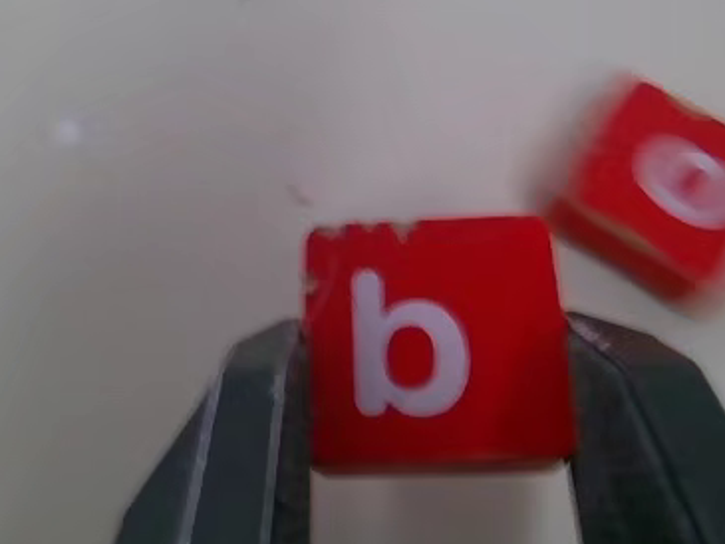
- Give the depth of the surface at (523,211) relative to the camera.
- Approximately 13.9 cm.
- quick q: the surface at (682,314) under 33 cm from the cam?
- Yes.
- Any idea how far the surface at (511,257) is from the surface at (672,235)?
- Approximately 4.4 cm.
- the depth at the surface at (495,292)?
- Approximately 9.8 cm.
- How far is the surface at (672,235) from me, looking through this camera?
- Approximately 13.0 cm.
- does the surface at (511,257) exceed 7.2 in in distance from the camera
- No.
